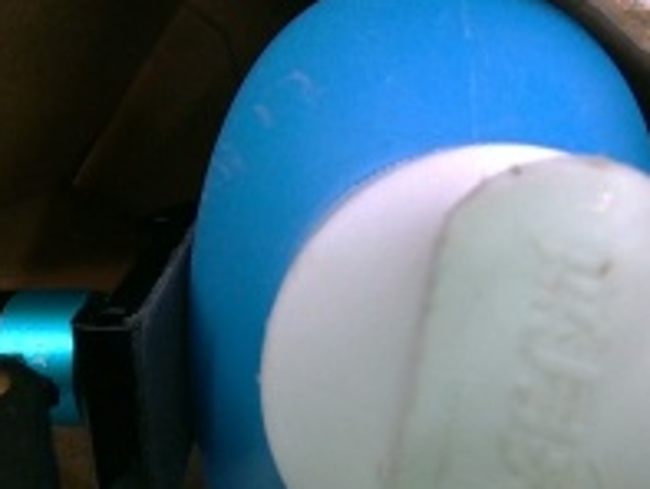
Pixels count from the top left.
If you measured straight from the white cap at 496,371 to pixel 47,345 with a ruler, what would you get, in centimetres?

approx. 5.0 centimetres

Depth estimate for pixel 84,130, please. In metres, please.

approx. 0.230 metres

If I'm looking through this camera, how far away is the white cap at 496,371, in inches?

approx. 2.3 inches

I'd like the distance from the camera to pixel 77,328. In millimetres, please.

approx. 78 millimetres

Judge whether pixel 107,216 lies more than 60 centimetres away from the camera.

no

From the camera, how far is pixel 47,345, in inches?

approx. 3.2 inches

